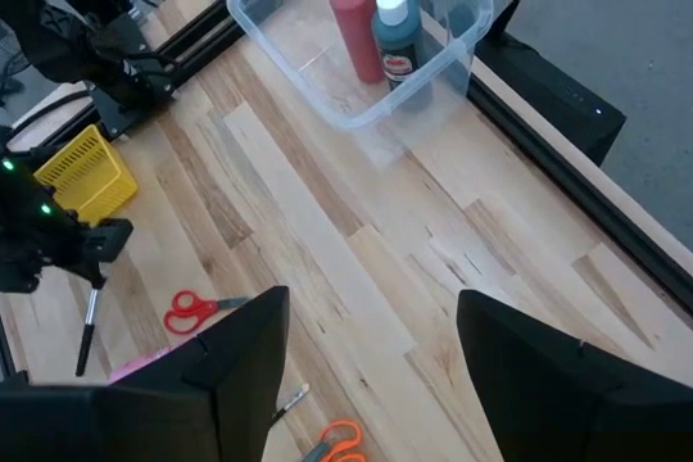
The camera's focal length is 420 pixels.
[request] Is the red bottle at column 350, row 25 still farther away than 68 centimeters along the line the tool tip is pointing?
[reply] No
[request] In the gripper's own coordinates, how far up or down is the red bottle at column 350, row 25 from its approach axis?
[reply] 11.0 centimeters up
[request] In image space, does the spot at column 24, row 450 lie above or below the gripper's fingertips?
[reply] Below
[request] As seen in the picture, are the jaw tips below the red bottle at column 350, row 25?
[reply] Yes
